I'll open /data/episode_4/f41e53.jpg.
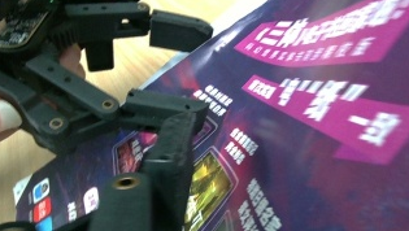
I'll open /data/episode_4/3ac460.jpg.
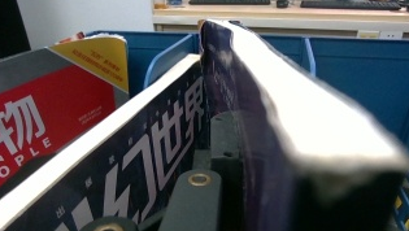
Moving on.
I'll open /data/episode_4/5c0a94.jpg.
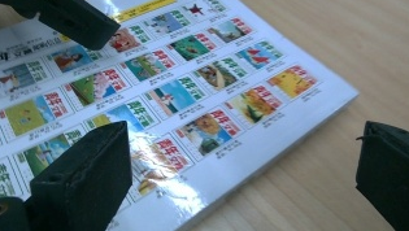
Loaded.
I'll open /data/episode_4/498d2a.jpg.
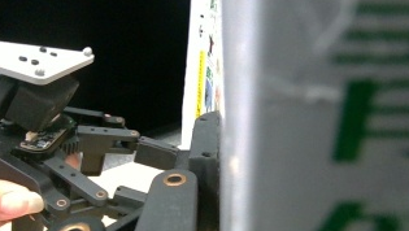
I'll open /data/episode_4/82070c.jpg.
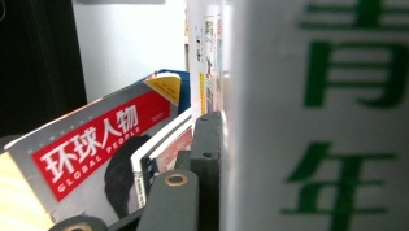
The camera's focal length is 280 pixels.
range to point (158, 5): 154.4 cm.
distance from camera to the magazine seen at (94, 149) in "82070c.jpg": 29.4 cm.
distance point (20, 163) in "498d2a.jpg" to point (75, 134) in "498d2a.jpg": 5.5 cm.
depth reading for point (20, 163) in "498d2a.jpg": 18.2 cm.
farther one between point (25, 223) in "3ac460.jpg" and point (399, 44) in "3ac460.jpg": Point (399, 44) in "3ac460.jpg".
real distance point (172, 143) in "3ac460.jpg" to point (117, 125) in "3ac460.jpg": 5.4 cm.
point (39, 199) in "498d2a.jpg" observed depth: 17.4 cm.
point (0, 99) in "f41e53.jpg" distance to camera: 12.5 cm.
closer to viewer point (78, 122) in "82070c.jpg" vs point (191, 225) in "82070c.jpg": Point (191, 225) in "82070c.jpg".
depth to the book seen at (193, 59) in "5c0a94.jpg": 19.7 cm.
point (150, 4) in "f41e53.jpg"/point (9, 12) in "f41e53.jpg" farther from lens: Point (150, 4) in "f41e53.jpg".
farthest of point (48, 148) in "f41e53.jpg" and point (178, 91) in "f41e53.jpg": Point (178, 91) in "f41e53.jpg".
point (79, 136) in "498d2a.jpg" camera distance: 23.2 cm.
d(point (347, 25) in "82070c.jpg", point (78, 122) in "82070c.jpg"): 27.9 cm.
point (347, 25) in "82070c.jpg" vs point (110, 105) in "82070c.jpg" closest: Point (347, 25) in "82070c.jpg".
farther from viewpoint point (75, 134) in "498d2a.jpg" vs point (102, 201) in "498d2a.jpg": Point (75, 134) in "498d2a.jpg".
